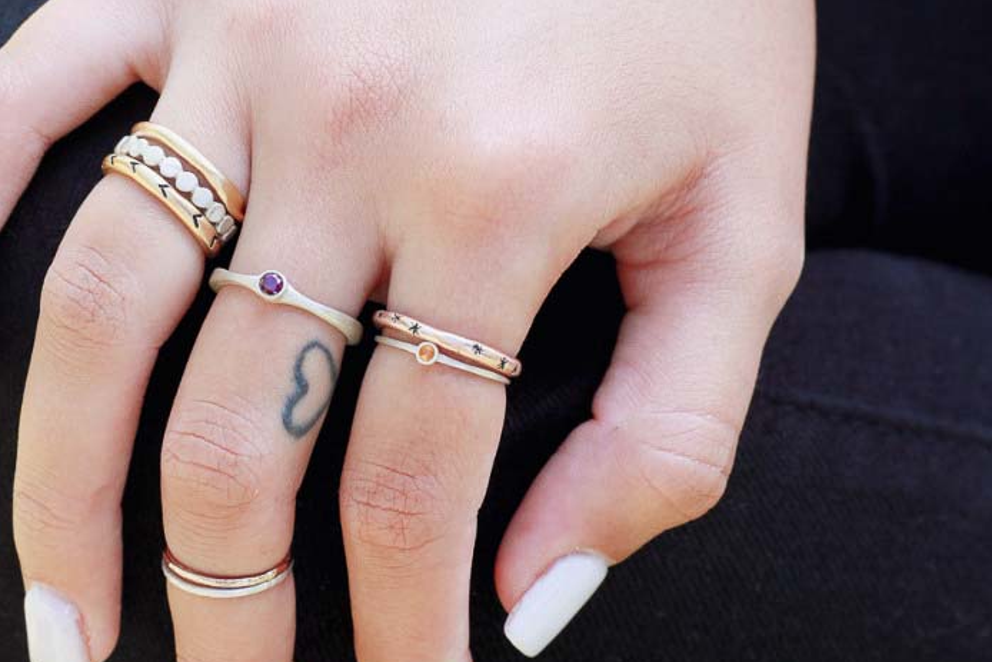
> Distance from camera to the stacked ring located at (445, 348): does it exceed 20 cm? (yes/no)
yes
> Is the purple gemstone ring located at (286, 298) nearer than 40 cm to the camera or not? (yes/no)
yes
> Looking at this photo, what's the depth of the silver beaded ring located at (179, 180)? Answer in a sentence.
The silver beaded ring located at (179, 180) is at a depth of 31.1 cm.
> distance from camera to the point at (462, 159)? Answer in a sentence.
From the viewpoint of this photo, the point at (462, 159) is 30.4 cm away.
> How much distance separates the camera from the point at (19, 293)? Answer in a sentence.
In camera coordinates, the point at (19, 293) has a depth of 33.7 cm.
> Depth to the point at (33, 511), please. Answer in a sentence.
The distance from the camera to the point at (33, 511) comes out to 32.5 cm.
